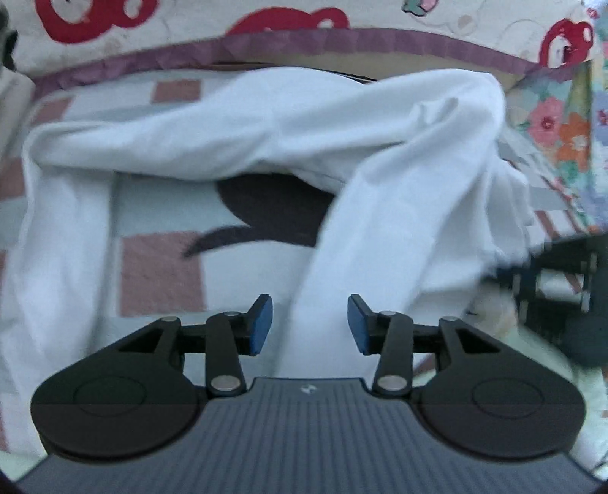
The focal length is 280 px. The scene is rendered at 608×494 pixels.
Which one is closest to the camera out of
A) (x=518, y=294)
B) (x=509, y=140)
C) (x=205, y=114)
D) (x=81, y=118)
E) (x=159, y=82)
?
(x=518, y=294)

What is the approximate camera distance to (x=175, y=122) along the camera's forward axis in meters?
0.200

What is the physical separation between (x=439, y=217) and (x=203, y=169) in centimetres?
19.2

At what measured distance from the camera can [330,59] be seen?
0.429 metres

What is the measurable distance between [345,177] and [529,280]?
7.02 inches

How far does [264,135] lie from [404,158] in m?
0.120

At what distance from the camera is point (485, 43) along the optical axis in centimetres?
39.8

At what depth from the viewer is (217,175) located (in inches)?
9.31

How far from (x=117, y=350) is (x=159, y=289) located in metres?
0.132

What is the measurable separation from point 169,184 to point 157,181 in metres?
0.013

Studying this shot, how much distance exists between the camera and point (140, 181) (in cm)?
23.4

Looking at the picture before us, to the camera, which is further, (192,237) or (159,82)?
(159,82)

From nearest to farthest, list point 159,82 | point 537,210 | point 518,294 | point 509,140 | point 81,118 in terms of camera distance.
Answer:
point 518,294
point 81,118
point 159,82
point 537,210
point 509,140

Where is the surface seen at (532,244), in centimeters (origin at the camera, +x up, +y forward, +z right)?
(-1.8, 35.2, 36.2)

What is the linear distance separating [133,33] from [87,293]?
38.1 centimetres

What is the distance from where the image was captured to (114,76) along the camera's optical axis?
0.313 meters

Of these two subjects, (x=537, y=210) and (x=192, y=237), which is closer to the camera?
(x=192, y=237)

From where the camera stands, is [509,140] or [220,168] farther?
[509,140]

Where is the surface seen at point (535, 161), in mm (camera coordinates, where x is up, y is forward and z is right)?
(190, 553, 604)

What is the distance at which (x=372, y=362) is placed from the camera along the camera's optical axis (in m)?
0.148

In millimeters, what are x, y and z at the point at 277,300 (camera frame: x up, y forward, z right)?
(-50, 209, -22)

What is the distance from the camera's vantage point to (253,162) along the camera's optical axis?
0.237 metres

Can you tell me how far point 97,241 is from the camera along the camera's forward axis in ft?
0.618
